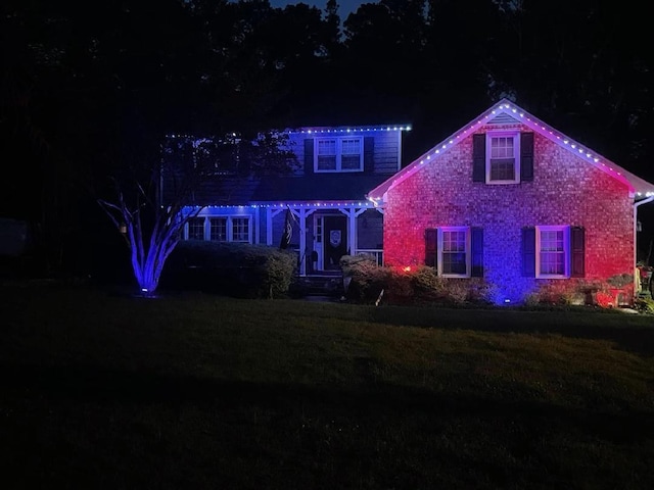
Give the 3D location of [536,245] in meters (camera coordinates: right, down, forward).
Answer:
(5.87, 0.01, 17.73)

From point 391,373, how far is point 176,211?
36.3 ft

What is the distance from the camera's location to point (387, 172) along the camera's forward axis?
863 inches

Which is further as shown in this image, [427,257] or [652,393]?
[427,257]

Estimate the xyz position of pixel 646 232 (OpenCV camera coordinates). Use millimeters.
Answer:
(14159, -566, 28125)

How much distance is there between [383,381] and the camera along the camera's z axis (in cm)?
768

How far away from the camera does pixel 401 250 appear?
61.2 ft

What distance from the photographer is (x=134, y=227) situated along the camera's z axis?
59.4ft

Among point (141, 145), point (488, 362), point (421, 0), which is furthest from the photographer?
point (421, 0)

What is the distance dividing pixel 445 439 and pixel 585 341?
6.07 meters

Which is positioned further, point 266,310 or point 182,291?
point 182,291

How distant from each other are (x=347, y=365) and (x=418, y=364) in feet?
3.21

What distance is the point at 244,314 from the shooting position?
13.3 meters

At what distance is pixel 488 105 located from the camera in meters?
33.2

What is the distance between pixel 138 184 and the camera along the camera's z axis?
17188 millimetres

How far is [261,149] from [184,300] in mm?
4978

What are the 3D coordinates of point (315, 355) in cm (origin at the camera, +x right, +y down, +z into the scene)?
(-17, 158, 903)

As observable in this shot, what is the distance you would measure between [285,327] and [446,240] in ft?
27.0

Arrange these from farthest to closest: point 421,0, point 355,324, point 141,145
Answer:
point 421,0 > point 141,145 > point 355,324

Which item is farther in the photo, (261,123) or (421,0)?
(421,0)

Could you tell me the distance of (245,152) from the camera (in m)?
17.9

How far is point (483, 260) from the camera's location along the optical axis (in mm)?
18000

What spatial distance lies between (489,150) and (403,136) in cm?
1139
